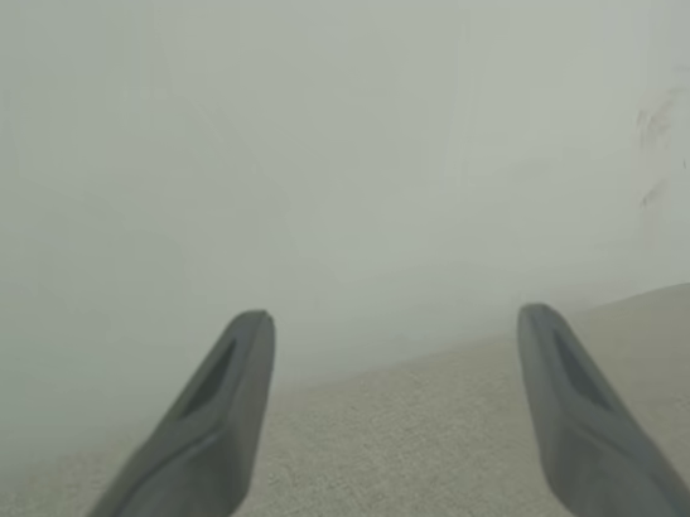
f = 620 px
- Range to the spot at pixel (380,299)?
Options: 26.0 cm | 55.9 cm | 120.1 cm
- 55.9 cm
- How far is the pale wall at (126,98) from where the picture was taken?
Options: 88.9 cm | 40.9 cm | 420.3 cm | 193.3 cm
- 40.9 cm
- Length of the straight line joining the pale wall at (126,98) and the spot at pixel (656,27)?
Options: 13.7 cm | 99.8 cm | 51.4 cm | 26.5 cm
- 51.4 cm
